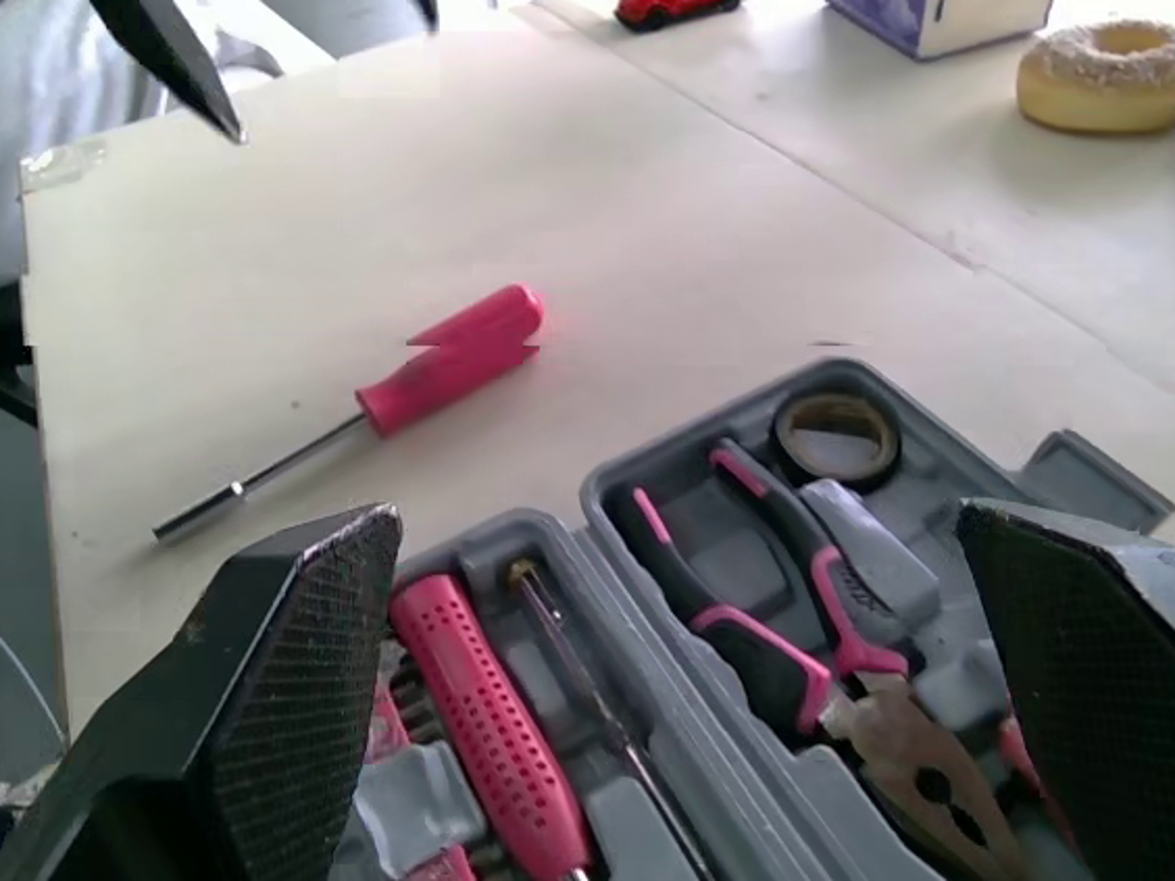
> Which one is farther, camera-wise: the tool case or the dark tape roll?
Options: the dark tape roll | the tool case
the dark tape roll
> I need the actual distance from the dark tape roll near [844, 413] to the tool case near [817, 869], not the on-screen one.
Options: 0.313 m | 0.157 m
0.157 m
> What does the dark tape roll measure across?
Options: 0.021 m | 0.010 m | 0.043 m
0.043 m
